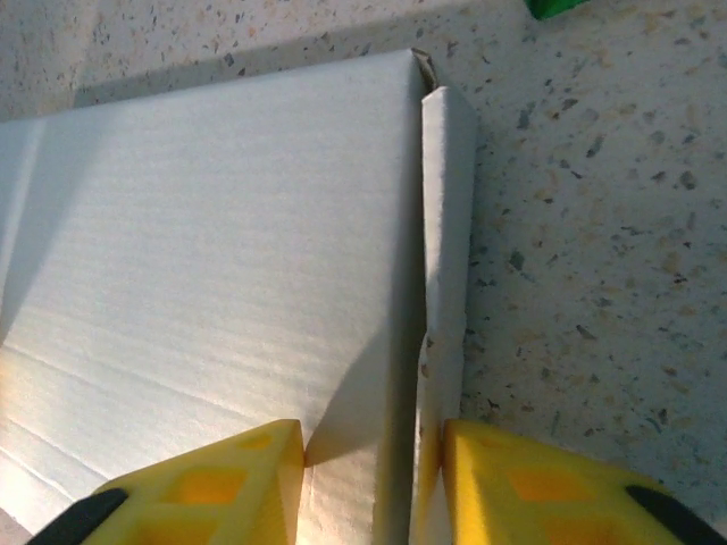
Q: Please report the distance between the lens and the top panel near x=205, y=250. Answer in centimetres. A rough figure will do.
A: 11 centimetres.
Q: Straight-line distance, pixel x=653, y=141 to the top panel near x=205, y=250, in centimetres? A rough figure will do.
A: 10 centimetres.
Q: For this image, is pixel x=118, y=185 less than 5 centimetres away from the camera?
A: Nope.
